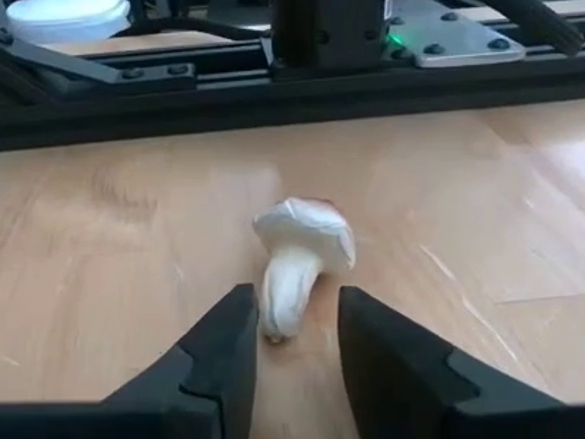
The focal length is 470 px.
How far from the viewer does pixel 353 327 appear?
93 millimetres

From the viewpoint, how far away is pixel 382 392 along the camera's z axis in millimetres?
79

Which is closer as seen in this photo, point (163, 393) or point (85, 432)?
point (85, 432)

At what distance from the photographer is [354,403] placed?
0.309ft

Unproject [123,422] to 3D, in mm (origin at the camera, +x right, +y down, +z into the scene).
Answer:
(-13, 15, 34)

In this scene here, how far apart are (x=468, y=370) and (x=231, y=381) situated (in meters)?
0.03

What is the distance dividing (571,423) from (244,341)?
0.05 m

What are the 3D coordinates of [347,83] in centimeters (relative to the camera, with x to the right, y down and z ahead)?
(2.4, -6.1, 21.3)

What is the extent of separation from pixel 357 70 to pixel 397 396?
0.17 m

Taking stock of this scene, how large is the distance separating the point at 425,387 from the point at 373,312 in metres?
0.03

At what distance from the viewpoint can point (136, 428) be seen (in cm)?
3.4

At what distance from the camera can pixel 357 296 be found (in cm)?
9.9

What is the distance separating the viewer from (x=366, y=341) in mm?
86

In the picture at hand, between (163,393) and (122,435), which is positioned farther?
(163,393)

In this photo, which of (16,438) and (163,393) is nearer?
(16,438)

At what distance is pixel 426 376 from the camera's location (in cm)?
6.7

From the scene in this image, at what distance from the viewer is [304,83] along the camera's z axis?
0.21 meters

